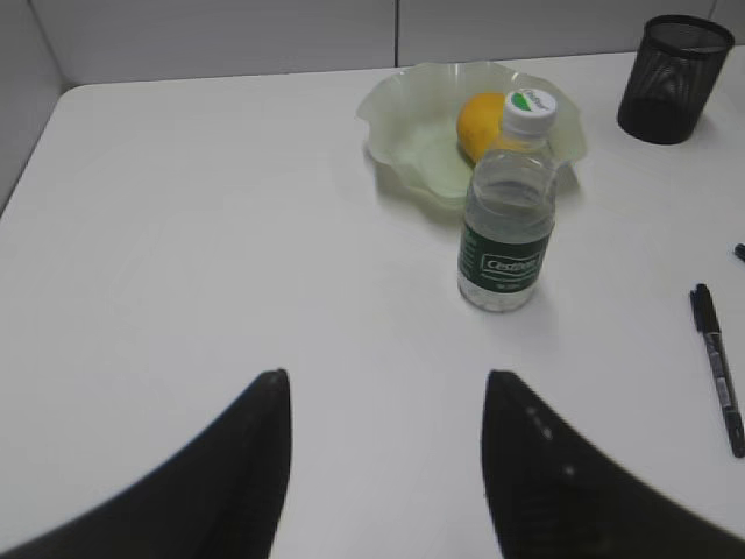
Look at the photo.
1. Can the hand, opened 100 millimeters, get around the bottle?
Yes
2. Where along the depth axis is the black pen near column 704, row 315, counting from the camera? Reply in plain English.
About 435 millimeters from the camera.
